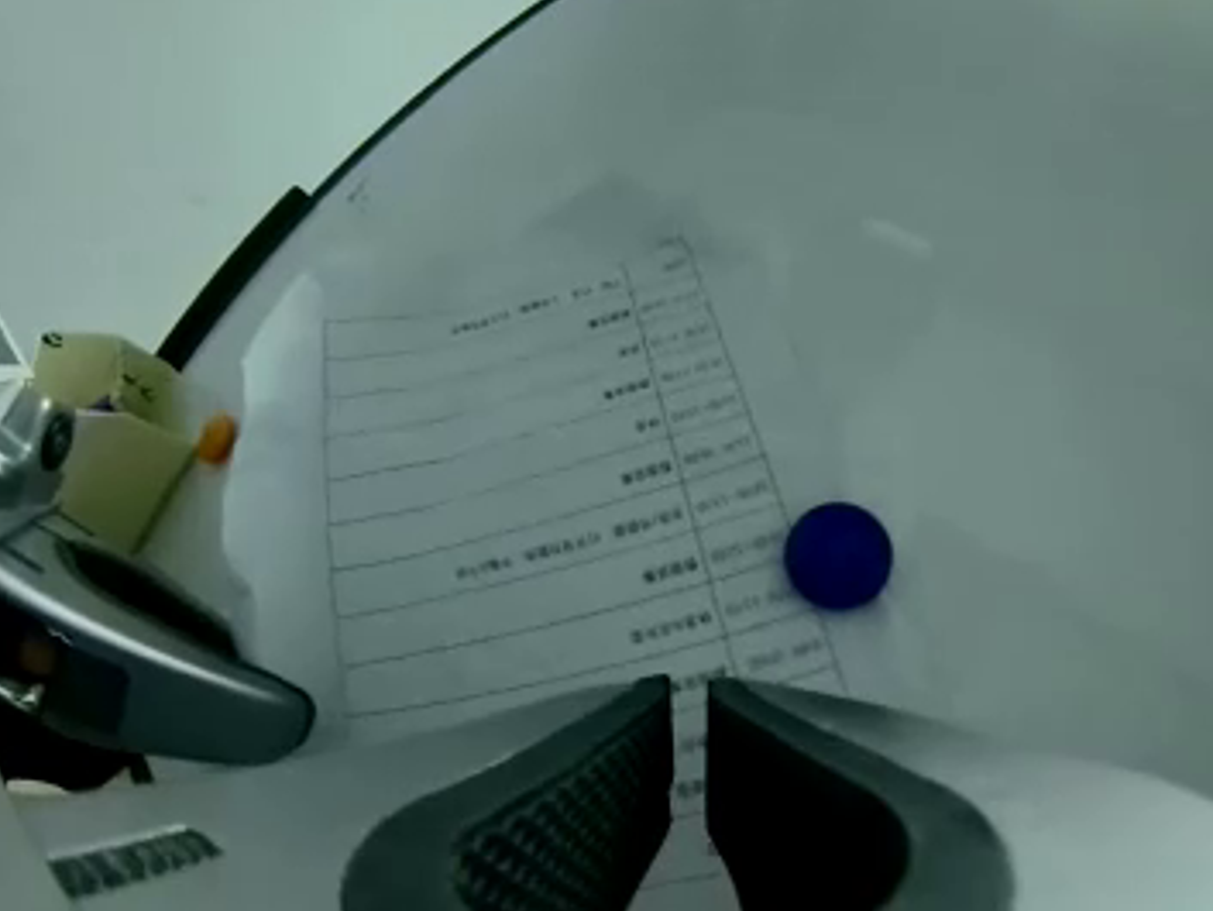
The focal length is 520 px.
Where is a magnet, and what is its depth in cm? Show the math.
Position in the image: (836, 555)
Edges: (838, 503), (838, 610)
Size in pixels = 610 - 503 = 107 px
Physical size ≈ 2.8 cm
Depth = focal length * physical size / size in pixels = 520 * 2.8 / 107 = 13.6 cm
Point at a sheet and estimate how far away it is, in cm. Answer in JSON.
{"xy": [534, 465], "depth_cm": 17.3}
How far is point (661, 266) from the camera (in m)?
0.206
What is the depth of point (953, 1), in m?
0.264
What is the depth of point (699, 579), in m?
0.145
